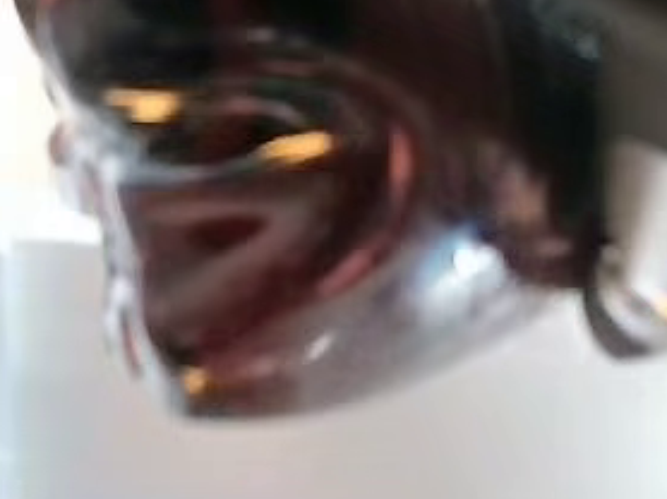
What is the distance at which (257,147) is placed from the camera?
0.08m

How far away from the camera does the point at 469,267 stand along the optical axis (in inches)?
3.45

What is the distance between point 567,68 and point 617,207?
0.055 ft

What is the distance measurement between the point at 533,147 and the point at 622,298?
0.02 m

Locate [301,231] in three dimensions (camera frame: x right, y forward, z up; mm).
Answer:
(-4, 83, 2)

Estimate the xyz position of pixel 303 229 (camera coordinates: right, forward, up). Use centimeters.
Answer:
(-0.3, 8.3, 0.2)

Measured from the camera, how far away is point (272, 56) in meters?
0.08

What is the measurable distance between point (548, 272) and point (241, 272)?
0.04 metres

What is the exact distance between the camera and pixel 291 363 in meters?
0.09

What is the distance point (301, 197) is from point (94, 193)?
0.03 meters

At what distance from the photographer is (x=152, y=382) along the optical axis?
0.297ft

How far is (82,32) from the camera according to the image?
0.08 meters

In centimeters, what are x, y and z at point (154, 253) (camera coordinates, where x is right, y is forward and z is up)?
(-2.1, 8.5, 0.0)

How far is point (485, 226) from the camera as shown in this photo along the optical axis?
0.284ft

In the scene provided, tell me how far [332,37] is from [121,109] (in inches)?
0.99

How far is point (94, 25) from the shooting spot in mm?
81

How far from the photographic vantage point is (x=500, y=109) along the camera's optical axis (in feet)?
0.28

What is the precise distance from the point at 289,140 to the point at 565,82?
32 mm
